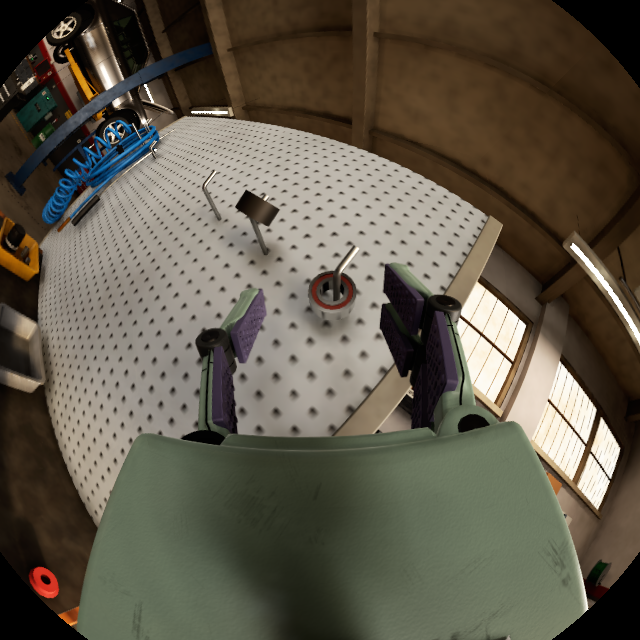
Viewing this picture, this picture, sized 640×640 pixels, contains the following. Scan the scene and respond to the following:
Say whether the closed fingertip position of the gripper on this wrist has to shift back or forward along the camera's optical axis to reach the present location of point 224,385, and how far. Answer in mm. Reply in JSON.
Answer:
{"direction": "back", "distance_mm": 55}

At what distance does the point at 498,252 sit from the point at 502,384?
58.57 inches

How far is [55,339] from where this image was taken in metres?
0.32

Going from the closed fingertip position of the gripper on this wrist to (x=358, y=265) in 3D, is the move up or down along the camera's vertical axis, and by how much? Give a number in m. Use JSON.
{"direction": "up", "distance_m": 0.072}

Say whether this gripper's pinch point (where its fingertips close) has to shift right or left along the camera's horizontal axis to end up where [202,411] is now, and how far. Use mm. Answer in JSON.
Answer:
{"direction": "left", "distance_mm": 40}

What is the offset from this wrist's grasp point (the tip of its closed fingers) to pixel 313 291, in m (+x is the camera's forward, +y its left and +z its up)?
(0.122, 0.009, 0.025)

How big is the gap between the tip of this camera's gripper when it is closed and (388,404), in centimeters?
17.4

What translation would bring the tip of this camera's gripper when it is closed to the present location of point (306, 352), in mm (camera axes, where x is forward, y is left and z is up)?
(154, 18, -44)

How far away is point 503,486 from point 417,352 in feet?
0.26

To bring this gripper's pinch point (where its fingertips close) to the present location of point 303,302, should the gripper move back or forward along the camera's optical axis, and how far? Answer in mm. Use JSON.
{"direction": "forward", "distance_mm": 180}

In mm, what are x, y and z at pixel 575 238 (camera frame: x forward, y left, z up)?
(908, -1815, 579)

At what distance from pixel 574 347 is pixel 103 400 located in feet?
11.80

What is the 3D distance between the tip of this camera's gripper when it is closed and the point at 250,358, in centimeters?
18.6

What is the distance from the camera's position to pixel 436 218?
361 mm

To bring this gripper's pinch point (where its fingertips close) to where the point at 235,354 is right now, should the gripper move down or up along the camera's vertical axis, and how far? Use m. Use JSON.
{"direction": "down", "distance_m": 0.022}

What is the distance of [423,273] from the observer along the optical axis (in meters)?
0.32

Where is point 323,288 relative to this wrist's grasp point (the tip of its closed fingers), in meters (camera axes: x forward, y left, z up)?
(0.133, -0.002, 0.030)

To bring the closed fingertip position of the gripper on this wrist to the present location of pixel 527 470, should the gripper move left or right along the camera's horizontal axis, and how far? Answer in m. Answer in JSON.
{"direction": "right", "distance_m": 0.035}

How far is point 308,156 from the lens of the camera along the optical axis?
1.493ft

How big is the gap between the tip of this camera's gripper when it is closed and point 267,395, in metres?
0.18
